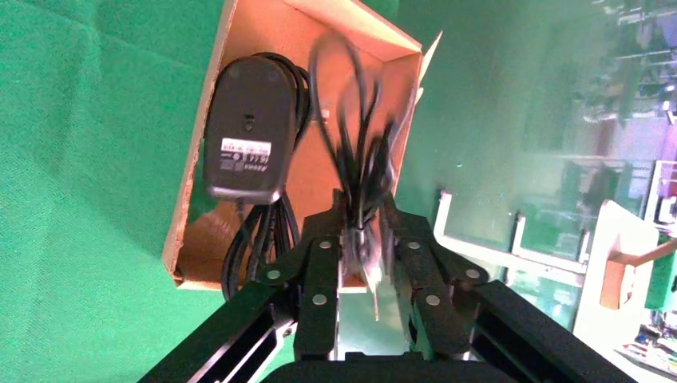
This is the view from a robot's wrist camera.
Check whether the distance from the camera to the spot at pixel (211, 55) is below 400 millimeters. (Y/N) Y
Between the spot at pixel (156, 230) and the spot at pixel (588, 337), what's the distance? Use a full sentence. The Euclidean distance from the spot at pixel (156, 230) to the spot at pixel (588, 337) measures 1441 millimeters.
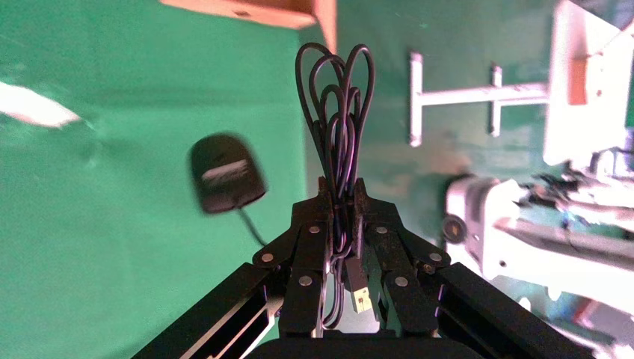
Check whether the distance from the camera to the spot at pixel (196, 42) is below 840 millimeters. (Y/N) Y
Between the spot at pixel (123, 179) and the spot at pixel (196, 42), what's the distance? Use a full sentence. The Euclidean distance from the spot at pixel (123, 179) to the spot at pixel (196, 42) measures 180 millimeters.
